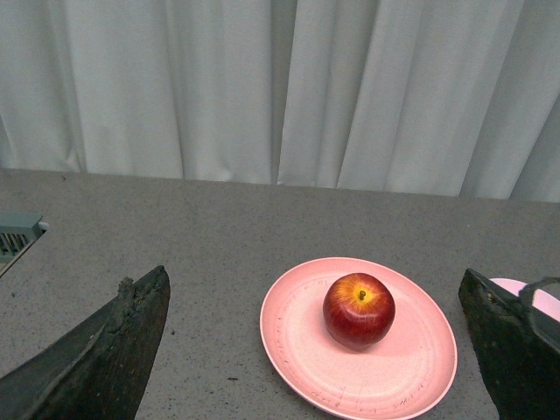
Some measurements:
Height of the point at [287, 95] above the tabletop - 19.3 cm
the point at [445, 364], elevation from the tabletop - 1.6 cm
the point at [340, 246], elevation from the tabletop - 0.0 cm
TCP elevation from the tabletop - 28.2 cm
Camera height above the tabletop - 35.2 cm
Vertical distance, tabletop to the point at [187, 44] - 26.5 cm
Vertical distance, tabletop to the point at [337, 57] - 25.8 cm
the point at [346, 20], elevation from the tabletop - 31.7 cm
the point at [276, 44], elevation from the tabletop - 27.2 cm
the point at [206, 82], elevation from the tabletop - 20.4 cm
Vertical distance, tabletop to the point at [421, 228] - 0.0 cm
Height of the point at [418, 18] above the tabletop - 32.8 cm
